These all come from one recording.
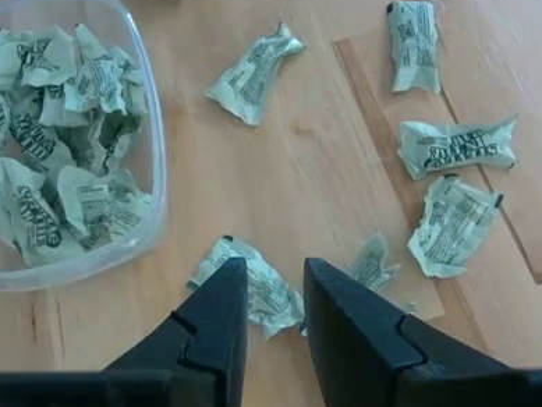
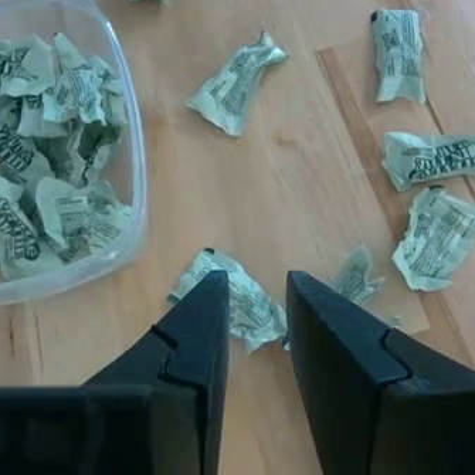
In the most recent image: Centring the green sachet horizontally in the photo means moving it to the left.
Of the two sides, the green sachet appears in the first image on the right.
